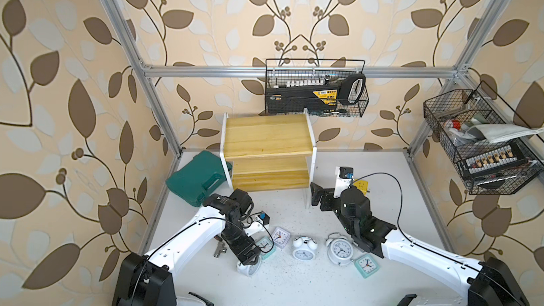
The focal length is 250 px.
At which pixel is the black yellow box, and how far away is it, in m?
(291, 98), 0.846 m
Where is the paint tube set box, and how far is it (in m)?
(503, 157), 0.668 m
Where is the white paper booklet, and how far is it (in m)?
(493, 133), 0.647 m
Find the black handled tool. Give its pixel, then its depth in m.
(347, 82), 0.852 m
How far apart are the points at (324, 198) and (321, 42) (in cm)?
55.7
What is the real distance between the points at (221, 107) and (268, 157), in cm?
45.4
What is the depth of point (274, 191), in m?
0.91
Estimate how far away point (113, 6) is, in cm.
76.7
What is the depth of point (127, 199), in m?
0.89
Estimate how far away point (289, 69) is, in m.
0.92
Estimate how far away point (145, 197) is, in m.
1.00
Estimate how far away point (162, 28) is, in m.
0.84
